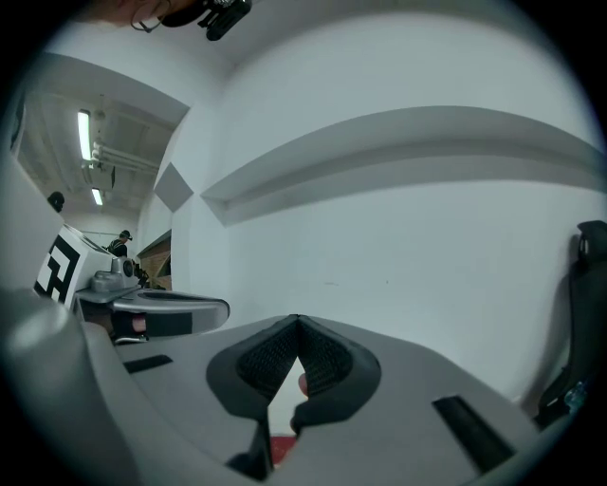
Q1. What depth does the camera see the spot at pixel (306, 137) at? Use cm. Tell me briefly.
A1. Its depth is about 35.7 centimeters.

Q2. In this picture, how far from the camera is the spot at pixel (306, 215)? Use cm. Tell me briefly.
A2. About 49.8 centimeters.

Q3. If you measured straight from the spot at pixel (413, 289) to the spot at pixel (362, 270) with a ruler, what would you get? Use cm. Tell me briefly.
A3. roughly 15.7 centimeters

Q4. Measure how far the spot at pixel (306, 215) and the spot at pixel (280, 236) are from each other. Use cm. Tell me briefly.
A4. 13.2 centimeters or so.

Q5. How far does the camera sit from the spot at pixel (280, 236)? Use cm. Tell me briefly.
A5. I'd estimate 54.5 centimeters.

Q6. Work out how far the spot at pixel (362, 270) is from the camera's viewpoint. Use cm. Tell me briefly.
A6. 40.0 centimeters from the camera.

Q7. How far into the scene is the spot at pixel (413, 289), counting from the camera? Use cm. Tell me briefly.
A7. It's about 32.8 centimeters away.

